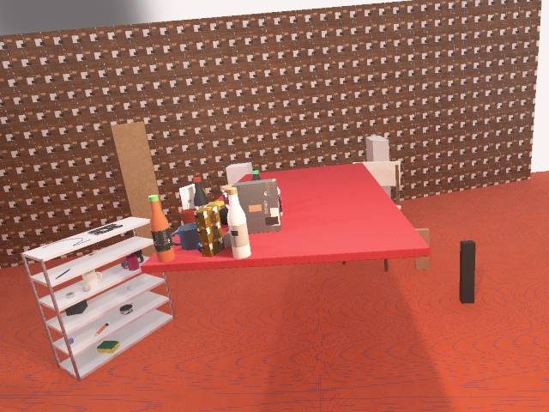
The bottle at (x=238, y=227) lies at a distance from the surface at (x=273, y=367) of about 1.2 meters.
The mug at (x=187, y=237) has a depth from the camera of 1.3 meters.
The distance between the lens and the box at (x=260, y=205) is 1.3 meters.
The camera is separated from the bottle at (x=238, y=227) by 1.1 meters.
The distance from the mug at (x=187, y=237) to the surface at (x=492, y=287) is 2.3 meters.
Between the surface at (x=273, y=367) and the surface at (x=245, y=207), the greater distance from the camera belongs to the surface at (x=273, y=367).
From where the picture was taken, the surface at (x=213, y=203) is about 1.8 meters away.
